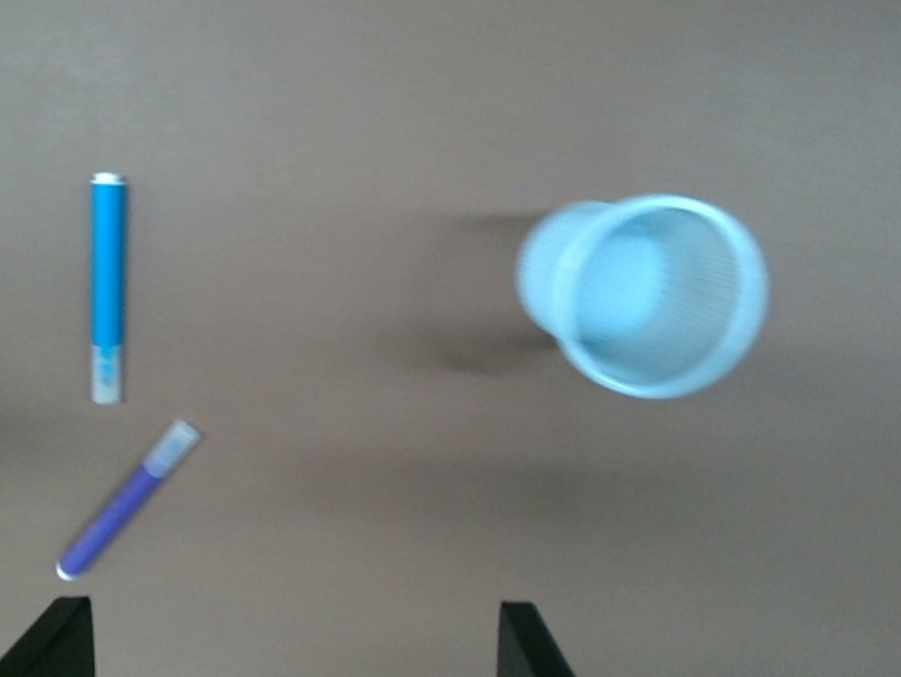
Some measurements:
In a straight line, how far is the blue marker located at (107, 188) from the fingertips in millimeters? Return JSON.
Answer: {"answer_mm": 299}
